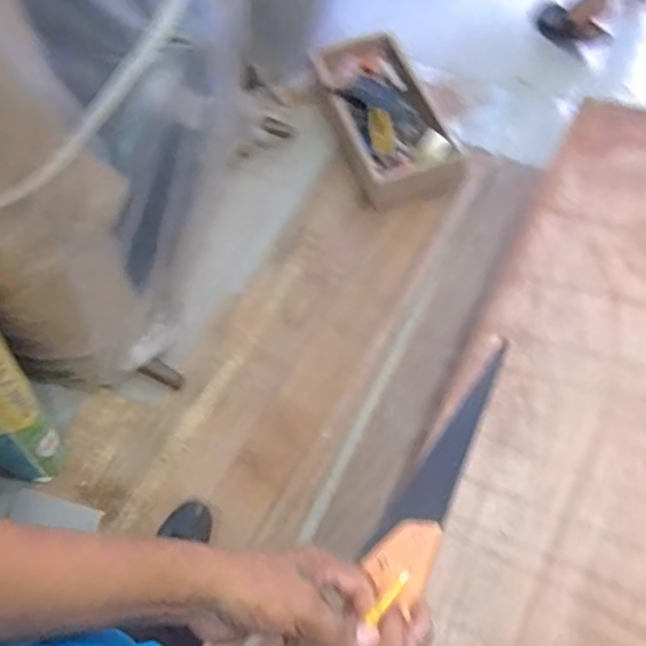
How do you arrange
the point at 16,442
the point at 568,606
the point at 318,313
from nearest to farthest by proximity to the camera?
the point at 568,606, the point at 16,442, the point at 318,313

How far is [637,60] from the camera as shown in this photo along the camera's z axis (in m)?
2.324

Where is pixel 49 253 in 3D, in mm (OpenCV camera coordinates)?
(-466, -118, 1093)

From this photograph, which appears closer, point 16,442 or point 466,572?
point 466,572

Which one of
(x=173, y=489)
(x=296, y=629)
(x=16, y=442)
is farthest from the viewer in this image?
(x=173, y=489)

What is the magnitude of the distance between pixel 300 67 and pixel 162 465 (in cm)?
121.0

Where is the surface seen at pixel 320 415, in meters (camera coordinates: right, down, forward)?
(-0.008, 0.217, 1.526)

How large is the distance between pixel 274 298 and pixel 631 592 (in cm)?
102.0

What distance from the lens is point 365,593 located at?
0.466 meters

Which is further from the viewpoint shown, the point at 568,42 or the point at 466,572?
the point at 568,42

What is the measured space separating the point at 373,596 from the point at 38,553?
0.234 m

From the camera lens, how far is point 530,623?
111.7cm

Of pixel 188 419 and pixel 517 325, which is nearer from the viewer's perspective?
pixel 517 325

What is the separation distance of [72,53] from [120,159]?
0.194 meters

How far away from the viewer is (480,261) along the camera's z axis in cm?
178.4

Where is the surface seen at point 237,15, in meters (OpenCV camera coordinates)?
(-0.170, -0.604, 1.314)

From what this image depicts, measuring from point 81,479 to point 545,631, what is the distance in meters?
1.046

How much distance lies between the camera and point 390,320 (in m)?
1.662

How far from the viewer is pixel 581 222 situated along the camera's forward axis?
1.353m

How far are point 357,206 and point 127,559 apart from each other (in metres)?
1.469

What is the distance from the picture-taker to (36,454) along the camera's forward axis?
4.485 ft

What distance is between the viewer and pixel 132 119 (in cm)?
110.5

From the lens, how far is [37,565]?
371mm
